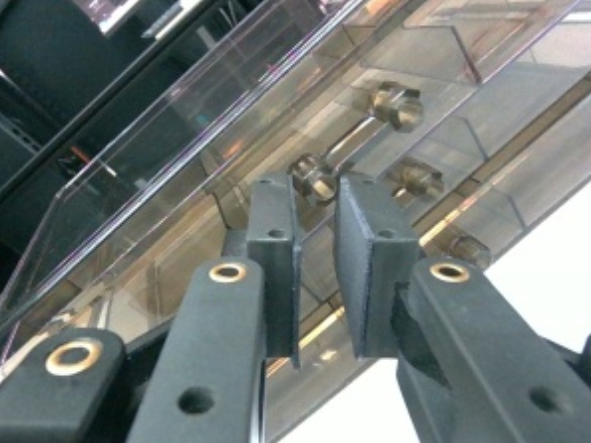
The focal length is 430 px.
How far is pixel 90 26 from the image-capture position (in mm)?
1451

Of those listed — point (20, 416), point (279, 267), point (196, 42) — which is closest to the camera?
point (20, 416)

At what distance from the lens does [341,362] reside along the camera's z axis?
0.16 metres

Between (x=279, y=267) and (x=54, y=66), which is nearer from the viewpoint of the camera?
(x=279, y=267)

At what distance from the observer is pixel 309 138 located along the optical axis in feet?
0.37

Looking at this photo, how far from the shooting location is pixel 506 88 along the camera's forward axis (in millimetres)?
133

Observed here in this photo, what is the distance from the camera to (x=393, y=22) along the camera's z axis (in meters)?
0.12

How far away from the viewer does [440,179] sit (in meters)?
0.13

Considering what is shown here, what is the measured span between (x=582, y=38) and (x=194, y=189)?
126mm

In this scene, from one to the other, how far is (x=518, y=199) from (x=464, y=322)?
104 mm

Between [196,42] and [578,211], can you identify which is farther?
[196,42]

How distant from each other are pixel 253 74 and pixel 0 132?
3.968 feet

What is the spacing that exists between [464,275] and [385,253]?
0.01m

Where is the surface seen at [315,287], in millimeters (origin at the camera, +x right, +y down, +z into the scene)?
(6, 21, 138)

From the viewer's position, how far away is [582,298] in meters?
0.13

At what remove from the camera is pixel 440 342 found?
0.211 ft

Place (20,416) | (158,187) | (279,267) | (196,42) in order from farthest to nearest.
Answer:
(196,42), (158,187), (279,267), (20,416)

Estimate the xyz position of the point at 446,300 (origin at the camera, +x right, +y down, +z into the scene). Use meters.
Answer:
(0.024, 0.012, 0.068)

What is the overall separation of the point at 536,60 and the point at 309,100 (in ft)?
0.24

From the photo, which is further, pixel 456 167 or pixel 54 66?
pixel 54 66

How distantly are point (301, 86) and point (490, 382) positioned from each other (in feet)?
0.28

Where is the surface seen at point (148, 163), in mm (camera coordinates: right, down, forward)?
(-79, -31, 229)

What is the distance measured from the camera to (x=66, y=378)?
55 mm
